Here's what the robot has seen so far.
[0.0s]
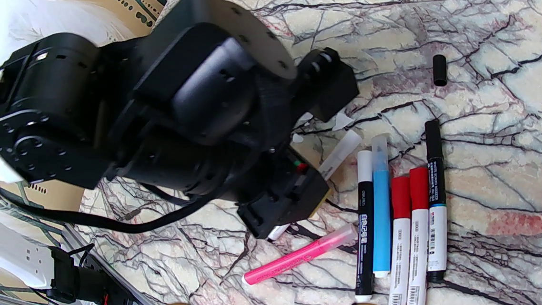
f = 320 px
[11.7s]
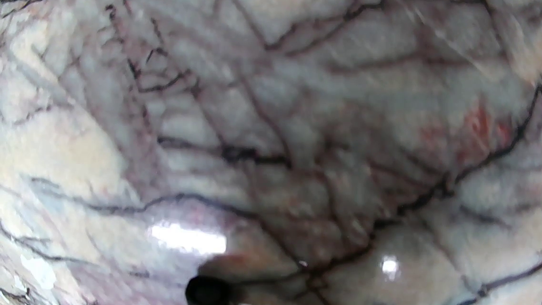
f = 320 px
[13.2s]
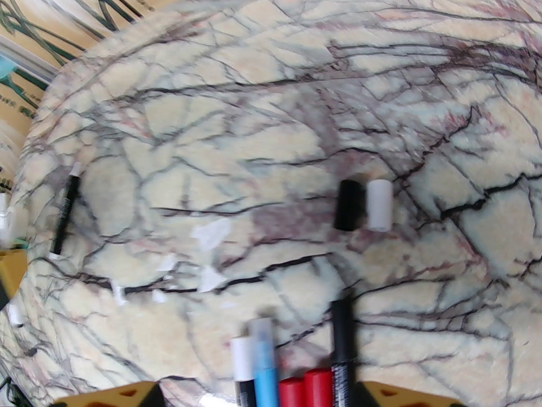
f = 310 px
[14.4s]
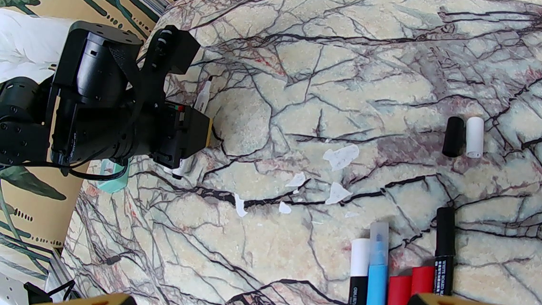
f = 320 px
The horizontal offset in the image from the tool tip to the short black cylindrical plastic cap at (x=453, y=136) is 6 inches to the right.
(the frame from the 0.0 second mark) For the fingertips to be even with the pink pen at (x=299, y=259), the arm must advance 6 inches.
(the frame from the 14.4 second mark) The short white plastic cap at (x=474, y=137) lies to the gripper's right.
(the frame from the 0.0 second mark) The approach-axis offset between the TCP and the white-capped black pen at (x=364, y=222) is 6 inches.
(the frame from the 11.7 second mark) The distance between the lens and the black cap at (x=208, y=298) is 4 inches.
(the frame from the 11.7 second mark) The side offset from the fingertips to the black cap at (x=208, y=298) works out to 1 inch to the left.
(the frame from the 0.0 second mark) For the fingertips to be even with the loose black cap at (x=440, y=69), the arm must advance 9 inches.
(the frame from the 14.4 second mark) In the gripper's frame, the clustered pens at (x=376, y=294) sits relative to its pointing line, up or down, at 5 inches down.
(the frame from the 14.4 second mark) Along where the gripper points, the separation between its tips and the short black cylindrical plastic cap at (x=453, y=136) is 6 inches.
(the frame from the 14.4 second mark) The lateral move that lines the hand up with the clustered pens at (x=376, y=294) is 3 inches to the right.
